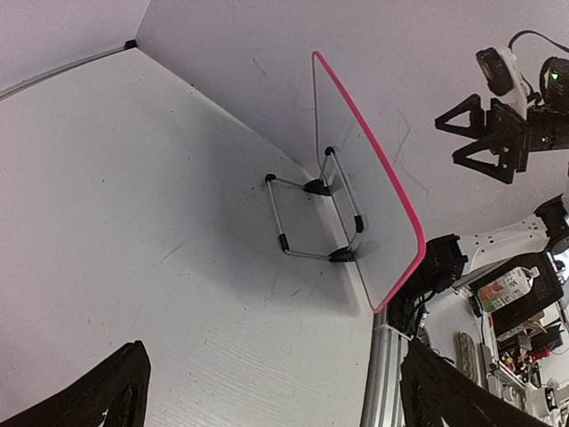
Estimate the camera's range to the spot at column 329, row 186. (in cm) Reply in plain English.
Seen from the camera, the spot at column 329, row 186 lies at a depth of 56.5 cm.
Give the depth of the spot at column 489, row 332 relative to the camera. (in cm) Reply in plain English.
From the lens, the spot at column 489, row 332 is about 74.1 cm away.
What's the z-distance of the spot at column 346, row 69 from the camera, in cm? Reply in plain English.
The distance from the camera to the spot at column 346, row 69 comes out to 53.4 cm.
depth from camera for the spot at column 83, row 34
(in cm) Reply in plain English.
In this image, the depth of the spot at column 83, row 34 is roughly 42.0 cm.
Has the spot at column 406, row 149 got more than 100 cm of space between it and the camera? (yes/no)
No.
Guess how far the spot at column 505, row 41 is from the lens. (in cm) Reply in plain English.
The photo places the spot at column 505, row 41 at a depth of 39.8 cm.
Please report the distance between the lens and the spot at column 308, row 301. (in cm) Reply in plain English.
In camera coordinates, the spot at column 308, row 301 has a depth of 43.3 cm.
Please give distance of the spot at column 308, row 301 from the spot at column 346, row 69. (in cm) Reply in plain English.
In the real scene, the spot at column 308, row 301 and the spot at column 346, row 69 are separated by 42.6 cm, point to point.
